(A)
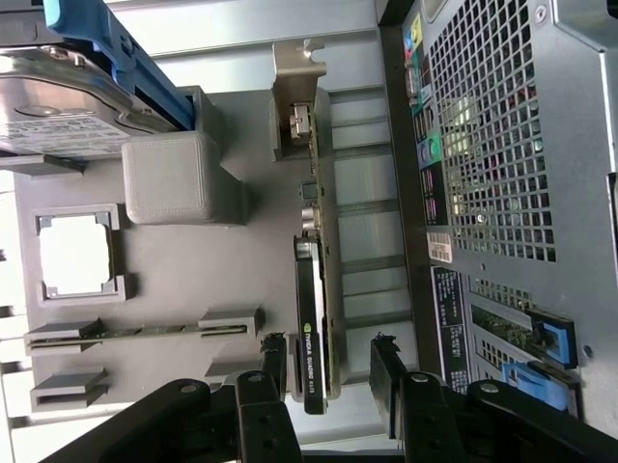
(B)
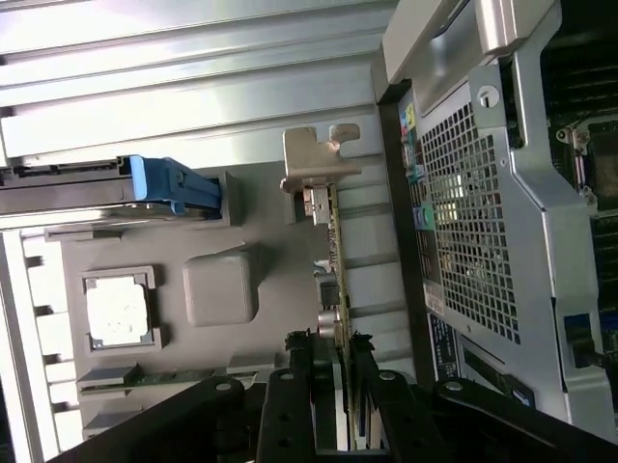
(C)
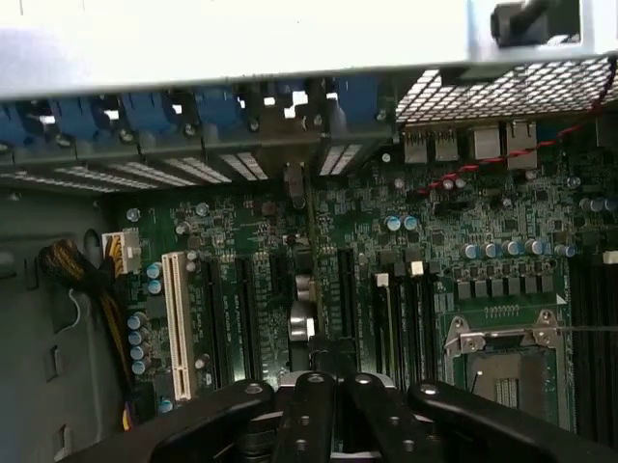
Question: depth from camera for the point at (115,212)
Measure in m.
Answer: 0.229 m

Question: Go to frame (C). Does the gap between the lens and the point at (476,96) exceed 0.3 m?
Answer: Nope

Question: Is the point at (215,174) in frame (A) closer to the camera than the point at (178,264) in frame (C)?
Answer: Yep

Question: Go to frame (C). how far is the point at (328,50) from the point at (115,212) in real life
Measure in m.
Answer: 0.194 m

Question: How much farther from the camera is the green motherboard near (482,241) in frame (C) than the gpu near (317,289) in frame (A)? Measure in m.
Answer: 0.046 m

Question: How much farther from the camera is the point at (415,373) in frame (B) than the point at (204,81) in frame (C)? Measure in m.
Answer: 0.212 m

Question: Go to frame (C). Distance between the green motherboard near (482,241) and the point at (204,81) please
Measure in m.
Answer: 0.203 m

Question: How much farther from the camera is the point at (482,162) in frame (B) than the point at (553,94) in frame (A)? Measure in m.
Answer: 0.055 m

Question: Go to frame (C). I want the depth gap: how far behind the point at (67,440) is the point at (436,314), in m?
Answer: 0.055 m

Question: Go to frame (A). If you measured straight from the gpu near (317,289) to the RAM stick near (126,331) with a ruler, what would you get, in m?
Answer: 0.145 m

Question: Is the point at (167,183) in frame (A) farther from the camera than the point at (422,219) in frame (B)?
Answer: Nope

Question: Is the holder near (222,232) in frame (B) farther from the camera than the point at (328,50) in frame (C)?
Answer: Yep

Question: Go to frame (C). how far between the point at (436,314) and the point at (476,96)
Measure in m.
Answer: 0.132 m

